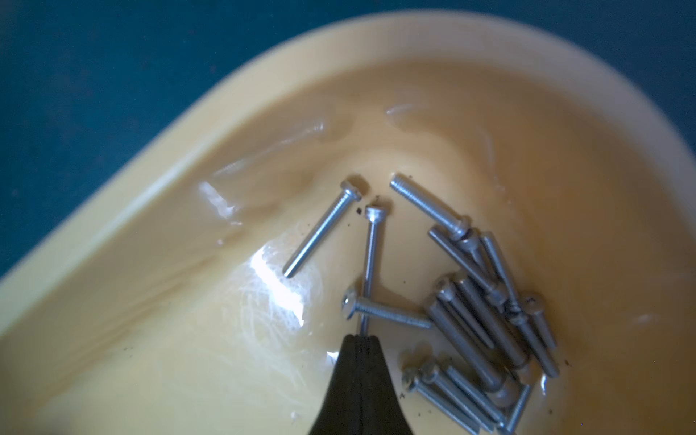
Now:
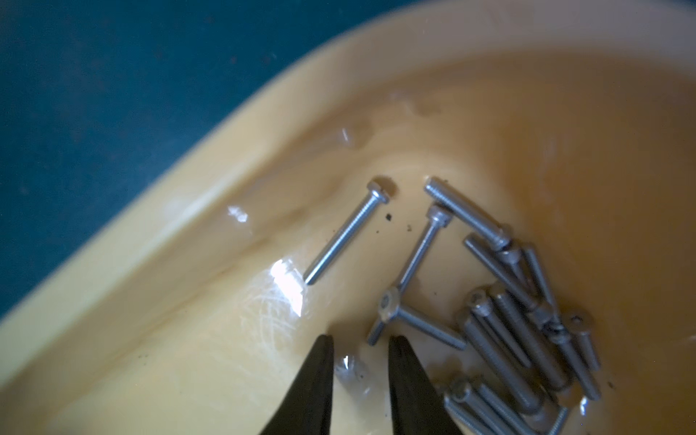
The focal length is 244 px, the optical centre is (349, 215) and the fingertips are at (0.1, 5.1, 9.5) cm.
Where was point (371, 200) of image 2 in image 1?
[344, 197]
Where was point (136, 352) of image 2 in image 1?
[121, 343]
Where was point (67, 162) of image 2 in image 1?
[56, 164]
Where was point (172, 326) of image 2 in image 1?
[154, 321]
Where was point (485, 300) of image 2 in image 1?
[449, 285]
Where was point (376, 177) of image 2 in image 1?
[349, 176]
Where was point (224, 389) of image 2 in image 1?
[207, 380]
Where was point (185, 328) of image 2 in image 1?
[167, 322]
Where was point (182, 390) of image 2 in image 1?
[166, 383]
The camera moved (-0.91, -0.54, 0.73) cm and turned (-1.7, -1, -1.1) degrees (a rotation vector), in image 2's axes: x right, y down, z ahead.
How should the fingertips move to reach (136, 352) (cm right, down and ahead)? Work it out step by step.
In image 1: (121, 343)
Lens distortion: small
Corrected for the turn = (121, 343) rotated by (1.7, 1, 1.1) degrees = (130, 328)
Shift in y = 328 - 352 = -24 px
Pixels from centre = 328 - 215 = 113 px
Depth = (focal length * move down - pixels from centre * move ahead) / shift = (244 * (-0.54) - 113 * 0.73) / (-24) = (-131.76 - 82.49) / (-24) = -214.25 / (-24) = 8.9 cm
Right of the camera: about -7.8 cm
Down from the camera: about 4.7 cm
From the fingertips = (right, down, depth) - fingertips = (-7.8, 4.7, 8.9) - (0.1, 5.1, 9.5) = (-7.9, -0.4, -0.6) cm
Between the fingers? no
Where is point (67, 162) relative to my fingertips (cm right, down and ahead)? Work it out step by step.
In image 1: (56, 164)
Lens distortion: small
Corrected for the turn = (56, 164) rotated by (1.7, 1, 1.1) degrees = (65, 152)
Shift in y = 152 - 162 = -10 px
Pixels from centre = 152 - 215 = -63 px
Depth = (focal length * move down - pixels from centre * move ahead) / shift = (244 * (-0.54) - (-63) * 0.73) / (-10) = (-131.76 - (-45.99)) / (-10) = -85.77 / (-10) = 8.6 cm
Right of the camera: about -10.0 cm
Down from the camera: about -1.7 cm
From the fingertips = (right, down, depth) - fingertips = (-10.0, -1.7, 8.6) - (0.1, 5.1, 9.5) = (-10.1, -6.8, -0.9) cm
Between the fingers? no
